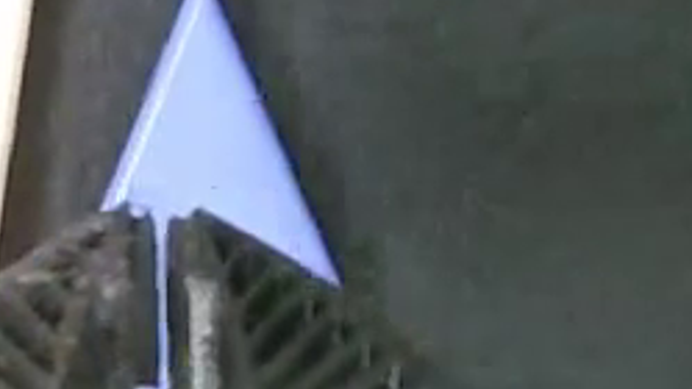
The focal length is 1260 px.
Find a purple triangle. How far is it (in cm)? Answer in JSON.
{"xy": [201, 129], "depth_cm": 16.1}
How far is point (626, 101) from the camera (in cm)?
16.5
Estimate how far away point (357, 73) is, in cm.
16.4
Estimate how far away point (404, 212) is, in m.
0.168
